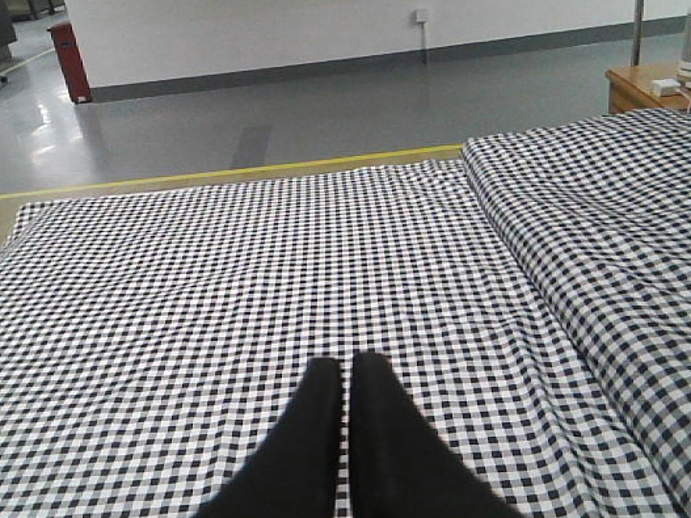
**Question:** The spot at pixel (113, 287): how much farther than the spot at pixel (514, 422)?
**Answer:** 40.2 cm

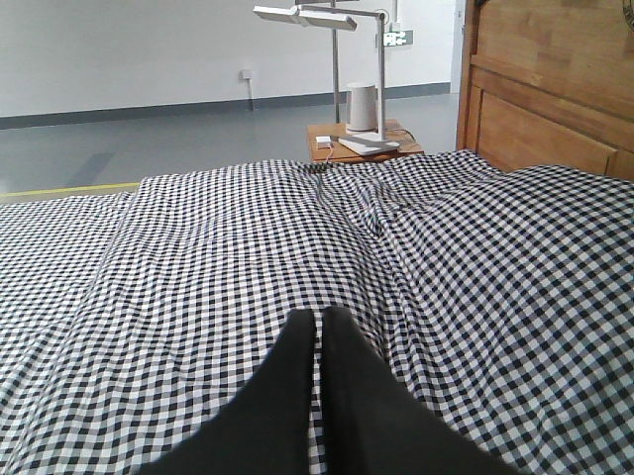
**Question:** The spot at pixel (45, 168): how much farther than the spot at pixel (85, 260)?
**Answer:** 221.0 cm

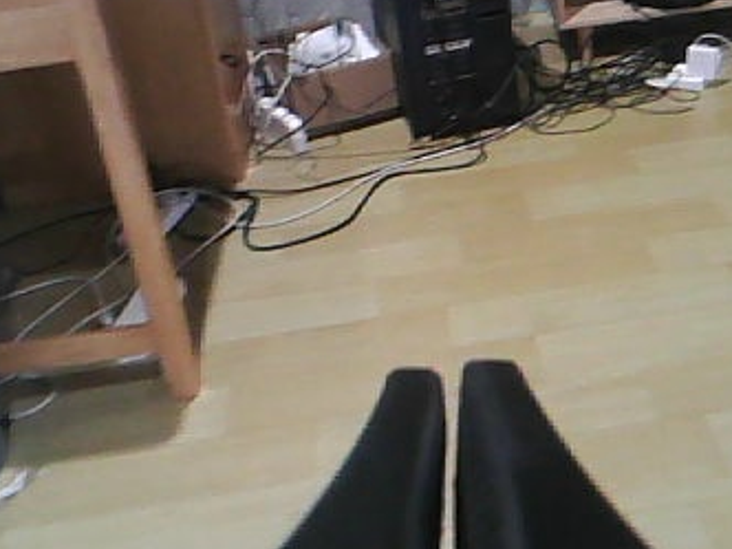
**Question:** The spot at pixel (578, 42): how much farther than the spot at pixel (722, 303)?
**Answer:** 100.9 cm

